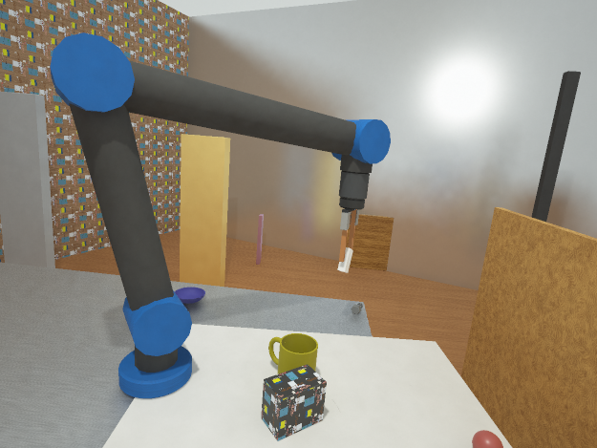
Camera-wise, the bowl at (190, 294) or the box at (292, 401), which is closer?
the box
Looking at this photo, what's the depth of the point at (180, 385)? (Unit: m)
0.633 metres
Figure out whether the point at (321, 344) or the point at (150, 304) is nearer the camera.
the point at (150, 304)
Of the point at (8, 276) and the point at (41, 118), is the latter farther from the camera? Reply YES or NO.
YES
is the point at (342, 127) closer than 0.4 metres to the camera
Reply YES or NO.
NO
